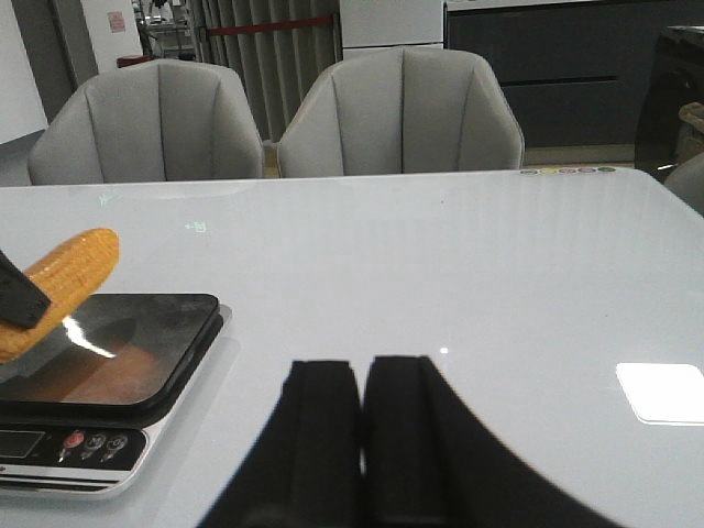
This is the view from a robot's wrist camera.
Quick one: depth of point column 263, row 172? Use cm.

That's 110.1cm.

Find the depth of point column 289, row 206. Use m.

Roughly 0.782m.

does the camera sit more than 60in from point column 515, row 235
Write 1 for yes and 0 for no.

0

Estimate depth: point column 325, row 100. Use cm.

Maybe 112.3cm.

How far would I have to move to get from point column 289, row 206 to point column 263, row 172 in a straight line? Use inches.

It comes to 13.6in.

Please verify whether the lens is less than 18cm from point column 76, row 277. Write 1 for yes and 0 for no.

0

